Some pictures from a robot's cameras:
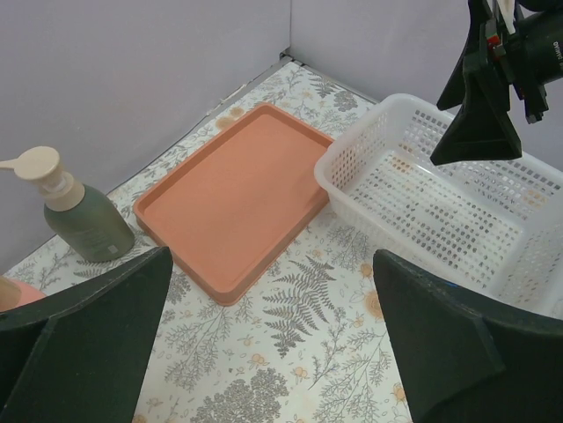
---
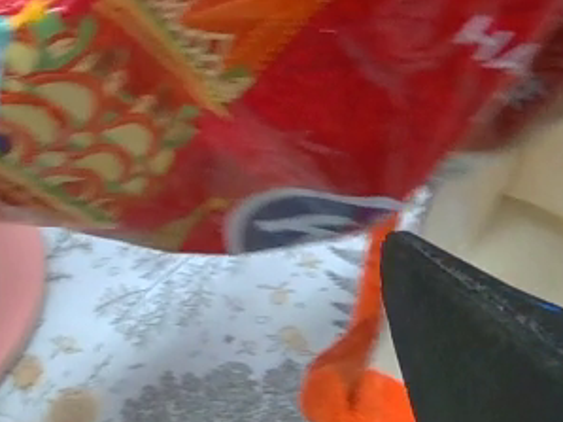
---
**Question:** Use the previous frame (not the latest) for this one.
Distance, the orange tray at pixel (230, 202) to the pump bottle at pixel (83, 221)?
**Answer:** 22.3 centimetres.

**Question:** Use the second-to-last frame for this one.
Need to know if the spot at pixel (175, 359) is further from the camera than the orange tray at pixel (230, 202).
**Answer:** No.

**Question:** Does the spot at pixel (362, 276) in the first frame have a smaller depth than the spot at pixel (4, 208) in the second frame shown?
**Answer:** No.

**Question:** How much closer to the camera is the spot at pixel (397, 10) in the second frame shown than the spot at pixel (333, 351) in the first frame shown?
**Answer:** 36.0 centimetres.

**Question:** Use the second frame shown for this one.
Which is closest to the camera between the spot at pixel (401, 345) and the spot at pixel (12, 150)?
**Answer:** The spot at pixel (12, 150).

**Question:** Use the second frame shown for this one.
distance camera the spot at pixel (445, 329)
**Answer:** 12.2 centimetres.

